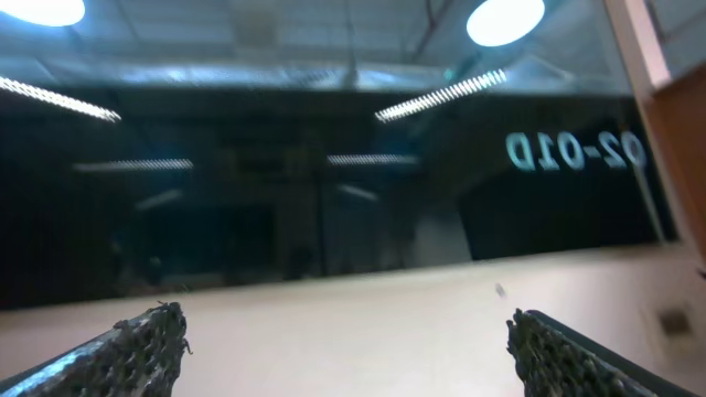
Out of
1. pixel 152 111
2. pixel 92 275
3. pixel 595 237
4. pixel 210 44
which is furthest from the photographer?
pixel 595 237

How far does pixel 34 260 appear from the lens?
603mm

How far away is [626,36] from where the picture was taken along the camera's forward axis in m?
1.067

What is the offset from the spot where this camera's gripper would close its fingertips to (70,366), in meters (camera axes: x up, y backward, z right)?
(0.005, 0.034, -0.048)

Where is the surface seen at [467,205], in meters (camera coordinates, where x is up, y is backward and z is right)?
(-0.015, -0.823, 0.261)

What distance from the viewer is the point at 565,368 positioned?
7.6cm

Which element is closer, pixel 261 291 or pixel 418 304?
pixel 261 291

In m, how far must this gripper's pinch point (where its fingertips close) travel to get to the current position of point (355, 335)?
0.606

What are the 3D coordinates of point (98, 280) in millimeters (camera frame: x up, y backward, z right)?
(-141, -613, -441)

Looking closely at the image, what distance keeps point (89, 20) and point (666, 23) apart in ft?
5.447

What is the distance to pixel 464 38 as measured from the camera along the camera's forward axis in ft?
3.252

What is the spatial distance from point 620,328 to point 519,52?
754mm

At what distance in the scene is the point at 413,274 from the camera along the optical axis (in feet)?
2.429

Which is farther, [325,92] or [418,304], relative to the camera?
[325,92]

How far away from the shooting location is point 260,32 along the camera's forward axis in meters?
0.843

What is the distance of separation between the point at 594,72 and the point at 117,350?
1.300 meters

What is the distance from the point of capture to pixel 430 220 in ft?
2.596

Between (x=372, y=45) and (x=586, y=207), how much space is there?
67.7 cm

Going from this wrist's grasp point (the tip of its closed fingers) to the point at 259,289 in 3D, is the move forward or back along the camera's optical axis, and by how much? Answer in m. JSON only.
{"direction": "forward", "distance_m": 0.559}

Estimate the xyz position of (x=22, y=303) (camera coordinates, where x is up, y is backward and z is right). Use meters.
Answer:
(-0.171, -0.581, -0.542)

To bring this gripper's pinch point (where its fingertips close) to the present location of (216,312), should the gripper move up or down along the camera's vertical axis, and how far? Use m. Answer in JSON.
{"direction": "down", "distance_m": 0.164}

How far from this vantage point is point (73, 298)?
23.54 inches

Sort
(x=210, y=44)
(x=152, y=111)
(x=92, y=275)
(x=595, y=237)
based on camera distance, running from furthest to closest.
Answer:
1. (x=595, y=237)
2. (x=210, y=44)
3. (x=152, y=111)
4. (x=92, y=275)

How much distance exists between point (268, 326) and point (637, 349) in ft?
2.601

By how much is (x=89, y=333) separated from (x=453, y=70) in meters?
0.966

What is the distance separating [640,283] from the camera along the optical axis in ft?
2.699

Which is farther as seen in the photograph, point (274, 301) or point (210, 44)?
point (210, 44)
